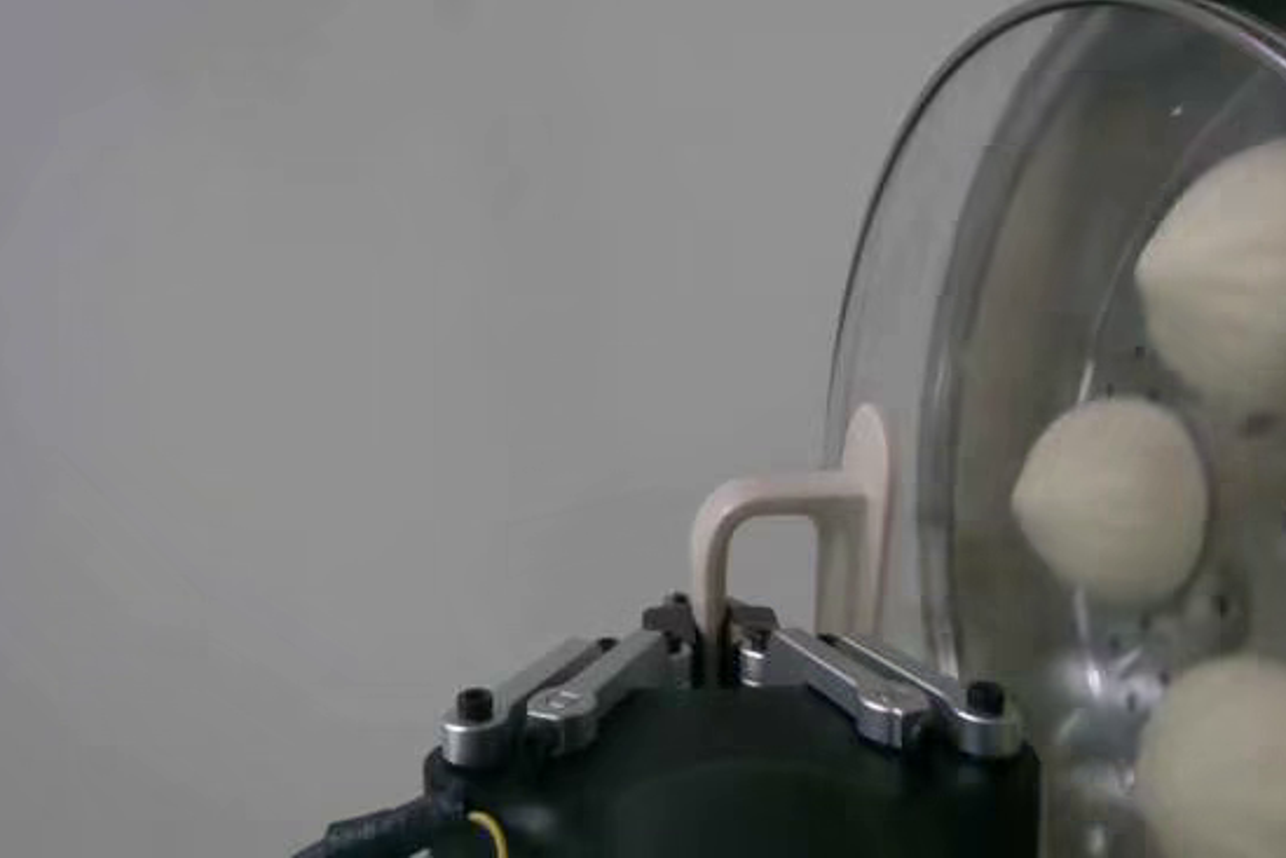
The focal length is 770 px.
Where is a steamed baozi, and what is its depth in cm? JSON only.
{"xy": [1111, 495], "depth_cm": 27.5}
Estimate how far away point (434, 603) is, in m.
0.559
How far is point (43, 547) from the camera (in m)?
0.563
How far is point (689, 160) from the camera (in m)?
0.514
